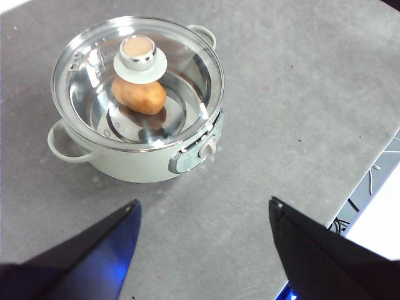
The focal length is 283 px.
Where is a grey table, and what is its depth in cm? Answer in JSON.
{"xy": [299, 93], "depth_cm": 59.9}
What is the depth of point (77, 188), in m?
0.470
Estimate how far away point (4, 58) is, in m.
0.568
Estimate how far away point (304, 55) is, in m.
0.646
